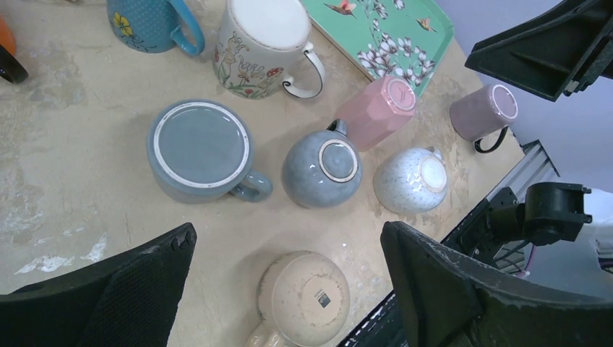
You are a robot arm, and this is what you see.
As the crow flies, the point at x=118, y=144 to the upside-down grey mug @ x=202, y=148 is 119 millimeters.
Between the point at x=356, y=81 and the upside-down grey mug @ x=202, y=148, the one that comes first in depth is the upside-down grey mug @ x=202, y=148.
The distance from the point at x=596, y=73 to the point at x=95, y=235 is 480 millimeters.
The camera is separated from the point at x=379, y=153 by 513 millimeters.
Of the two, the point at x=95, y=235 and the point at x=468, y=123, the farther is the point at x=468, y=123.
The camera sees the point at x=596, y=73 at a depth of 249 millimeters.
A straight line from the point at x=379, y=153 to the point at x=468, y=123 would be 213 millimeters long.
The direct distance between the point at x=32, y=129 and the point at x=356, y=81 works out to 440 millimeters.
